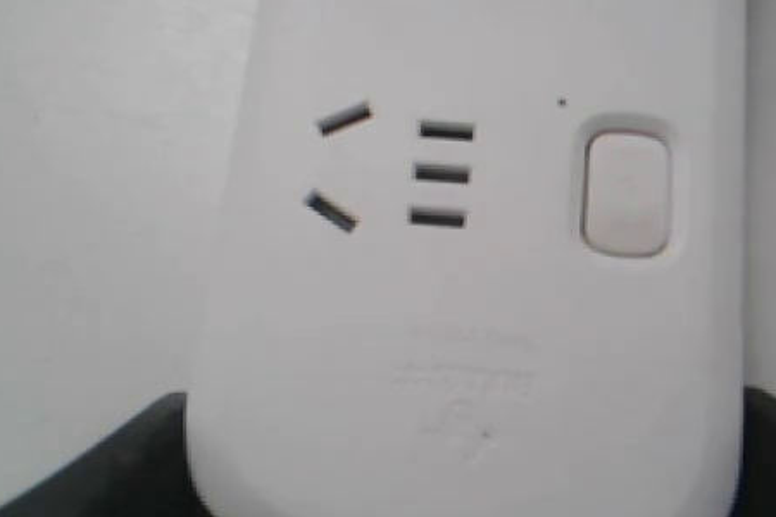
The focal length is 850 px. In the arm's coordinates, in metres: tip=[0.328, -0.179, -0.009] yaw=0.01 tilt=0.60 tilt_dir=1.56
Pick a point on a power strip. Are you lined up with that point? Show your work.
Power strip: pixel (471, 348)
Spot straight below the gripper: (467, 486)
Offset right in the image ≈ 0.000 m
Offset up in the image ≈ 0.017 m
Image right, in the arm's axes = (cos(yaw), sin(yaw)) = (cos(0.01), sin(0.01)) = (1.000, 0.010)
Image up, in the arm's axes = (-sin(yaw), cos(yaw)) = (-0.010, 1.000)
Move = offset right · image right + offset up · image up = 0.000 · (1.000, 0.010) + 0.017 · (-0.010, 1.000) = (0.000, 0.017) m
New position = tip + move = (0.328, -0.179) + (0.000, 0.017) = (0.328, -0.162) m
Distance to move = √(0.000² + 0.017²) = 0.017 m
Lined up (within 0.02 m)? 0.017 < 0.02, so yes
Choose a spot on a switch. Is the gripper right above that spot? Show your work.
Switch: pixel (625, 221)
Spot straight below the gripper: (467, 486)
Offset right in the image ≈ 0.021 m
Offset up in the image ≈ 0.035 m
Image right, in the arm's axes = (cos(yaw), sin(yaw)) = (cos(0.01), sin(0.01)) = (1.000, 0.010)
Image up, in the arm's axes = (-sin(yaw), cos(yaw)) = (-0.010, 1.000)
Move = offset right · image right + offset up · image up = 0.021 · (1.000, 0.010) + 0.035 · (-0.010, 1.000) = (0.021, 0.035) m
New position = tip + move = (0.328, -0.179) + (0.021, 0.035) = (0.349, -0.144) m
Distance to move = √(0.021² + 0.035²) = 0.041 m
Lined up (within 0.02 m)? 0.041 ≥ 0.02, so no
